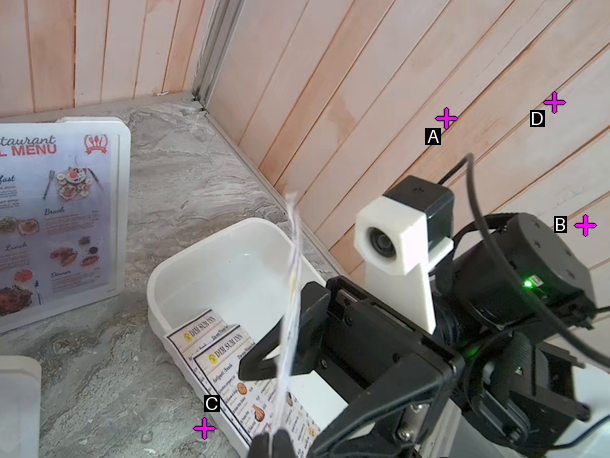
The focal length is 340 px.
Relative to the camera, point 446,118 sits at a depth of 57.1 centimetres.
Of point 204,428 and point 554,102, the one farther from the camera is point 554,102.
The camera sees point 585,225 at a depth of 53.1 centimetres.
